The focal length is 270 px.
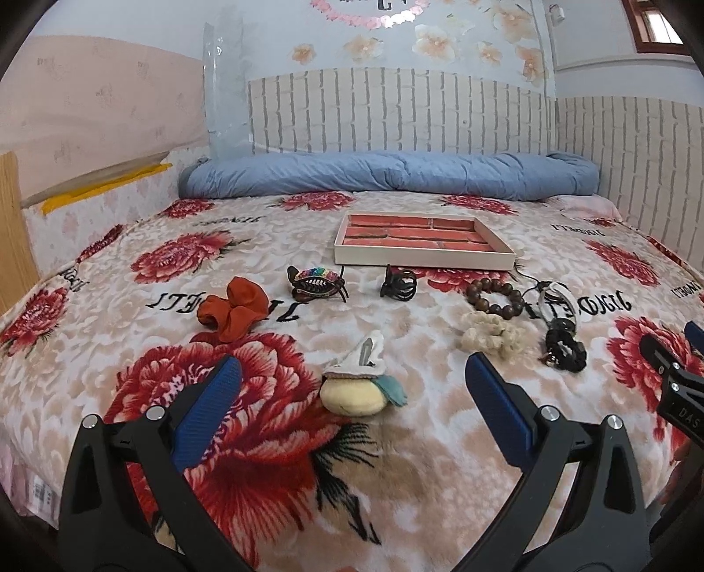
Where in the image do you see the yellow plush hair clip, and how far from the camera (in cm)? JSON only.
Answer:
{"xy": [352, 396], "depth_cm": 19.1}

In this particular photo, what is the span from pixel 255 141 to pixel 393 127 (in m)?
0.767

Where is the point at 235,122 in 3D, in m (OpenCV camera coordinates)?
(-0.658, -0.894, 1.254)

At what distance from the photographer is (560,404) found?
0.592 ft

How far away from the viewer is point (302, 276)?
37.3cm

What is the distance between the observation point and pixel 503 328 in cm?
28.0

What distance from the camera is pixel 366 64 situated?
1.101m

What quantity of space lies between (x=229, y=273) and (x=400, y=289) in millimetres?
295

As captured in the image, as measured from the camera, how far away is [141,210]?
2.634 ft

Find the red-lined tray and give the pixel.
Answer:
(423, 242)

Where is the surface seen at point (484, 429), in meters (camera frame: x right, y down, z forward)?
(0.108, 0.122, 0.179)

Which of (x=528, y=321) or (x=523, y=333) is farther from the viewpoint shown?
(x=528, y=321)

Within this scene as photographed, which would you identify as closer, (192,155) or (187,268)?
(187,268)

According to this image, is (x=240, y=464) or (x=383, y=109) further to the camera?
(x=383, y=109)

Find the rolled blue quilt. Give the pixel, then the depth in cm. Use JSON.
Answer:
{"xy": [387, 174], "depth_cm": 99.6}

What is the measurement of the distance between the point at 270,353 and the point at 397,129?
137.7cm

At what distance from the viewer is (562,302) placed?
350 millimetres

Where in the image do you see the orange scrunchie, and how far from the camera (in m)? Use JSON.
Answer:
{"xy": [232, 308], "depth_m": 0.307}

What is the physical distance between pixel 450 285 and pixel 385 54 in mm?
1373

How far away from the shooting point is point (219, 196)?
105.9 cm

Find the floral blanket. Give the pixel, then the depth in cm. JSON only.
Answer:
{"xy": [272, 475], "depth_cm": 15.5}

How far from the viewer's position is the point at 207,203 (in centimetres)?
103.0
